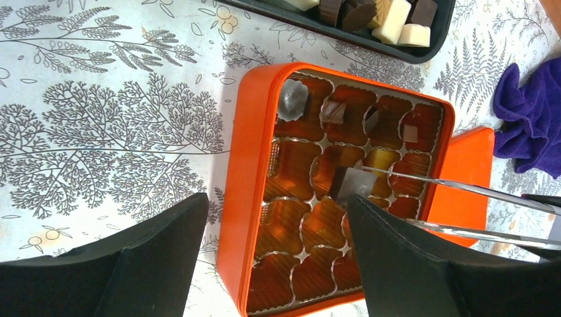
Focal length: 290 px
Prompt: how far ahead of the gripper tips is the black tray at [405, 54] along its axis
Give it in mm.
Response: 152mm

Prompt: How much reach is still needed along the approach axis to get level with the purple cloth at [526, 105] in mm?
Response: 217mm

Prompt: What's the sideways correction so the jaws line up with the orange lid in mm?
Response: right 248mm

